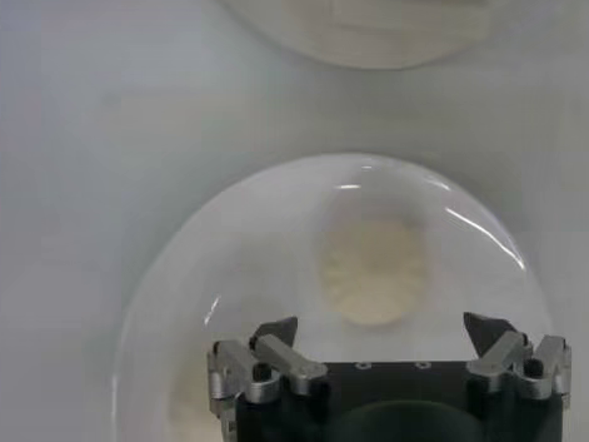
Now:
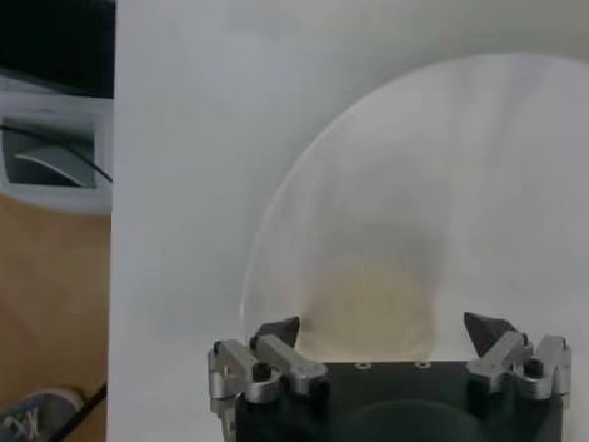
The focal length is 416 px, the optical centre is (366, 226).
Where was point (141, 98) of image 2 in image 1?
[9, 205]
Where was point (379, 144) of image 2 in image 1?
[233, 235]
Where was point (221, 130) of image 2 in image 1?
[91, 229]
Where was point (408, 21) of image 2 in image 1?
[256, 129]
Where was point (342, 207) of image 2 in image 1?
[204, 290]
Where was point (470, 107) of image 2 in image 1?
[308, 199]
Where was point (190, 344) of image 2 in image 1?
[66, 432]
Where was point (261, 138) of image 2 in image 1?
[130, 234]
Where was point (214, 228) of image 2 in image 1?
[87, 318]
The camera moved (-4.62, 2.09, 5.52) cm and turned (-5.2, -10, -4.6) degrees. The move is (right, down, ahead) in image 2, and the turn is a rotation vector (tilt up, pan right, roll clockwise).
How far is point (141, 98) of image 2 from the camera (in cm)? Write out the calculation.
Match in image 1: (9, 205)
Lens distortion: small
Corrected for the turn = (9, 205) rotated by (5.2, 10, 4.6) degrees = (120, 149)
Parallax in y = 149 - 98 = 51 px
Pixels from centre = 149 - 226 = -77 px
Depth = (focal length * move down - pixels from centre * move ahead) / parallax = (416 * 2.09 - (-77) * 5.52) / 51 = (869.44 - (-425.04)) / 51 = 1294.48 / 51 = 25.4 cm
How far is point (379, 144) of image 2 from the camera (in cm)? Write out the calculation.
Match in image 1: (233, 235)
Lens distortion: small
Corrected for the turn = (233, 235) rotated by (5.2, 10, 4.6) degrees = (310, 190)
Parallax in x = 310 - 379 = -69 px
Pixels from centre = 310 - 366 = -56 px
Depth = (focal length * move right - pixels from centre * move ahead) / parallax = (416 * (-4.62) - (-56) * 5.52) / (-69) = (-1921.92 - (-309.12)) / (-69) = -1612.8 / (-69) = 23.4 cm
